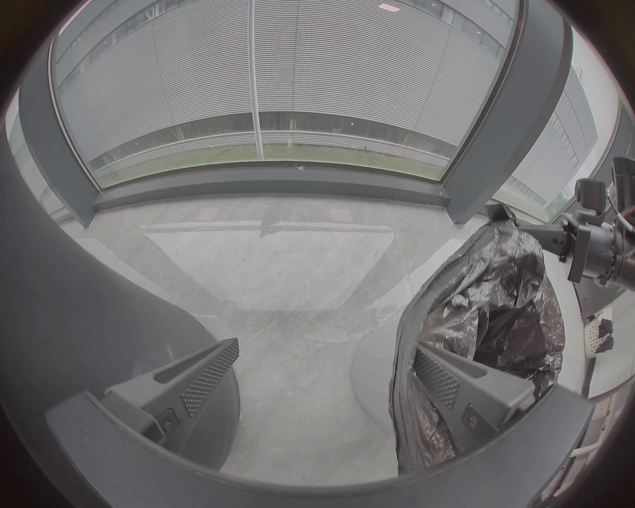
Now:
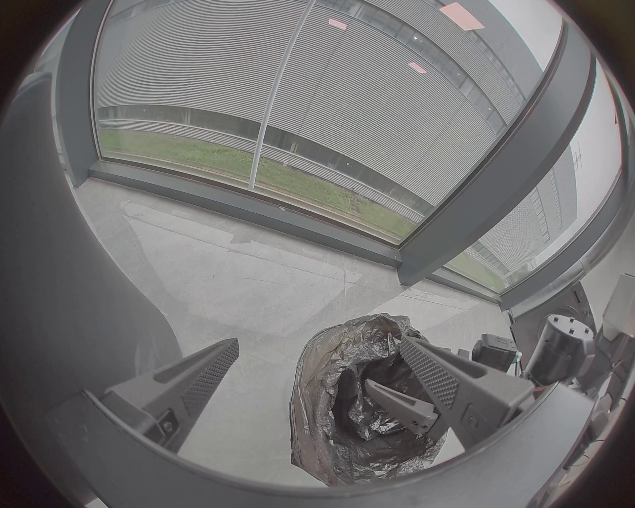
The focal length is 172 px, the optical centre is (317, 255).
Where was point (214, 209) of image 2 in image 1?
[227, 192]
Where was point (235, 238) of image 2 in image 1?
[257, 213]
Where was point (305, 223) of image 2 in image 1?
[331, 177]
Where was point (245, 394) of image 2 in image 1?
[310, 386]
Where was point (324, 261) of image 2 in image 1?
[364, 213]
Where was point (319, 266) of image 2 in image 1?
[360, 220]
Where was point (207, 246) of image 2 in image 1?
[228, 230]
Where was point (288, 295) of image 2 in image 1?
[334, 259]
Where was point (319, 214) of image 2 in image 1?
[343, 164]
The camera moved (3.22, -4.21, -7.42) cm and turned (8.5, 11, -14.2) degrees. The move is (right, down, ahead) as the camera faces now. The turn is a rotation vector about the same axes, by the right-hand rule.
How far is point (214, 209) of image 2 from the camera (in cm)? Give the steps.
Match in image 1: (227, 192)
Lens distortion: too large to triangulate
Depth by eye ~ 49.9 cm
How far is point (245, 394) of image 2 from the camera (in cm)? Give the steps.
Match in image 1: (310, 386)
Lens distortion: too large to triangulate
Depth by eye ~ 27.8 cm
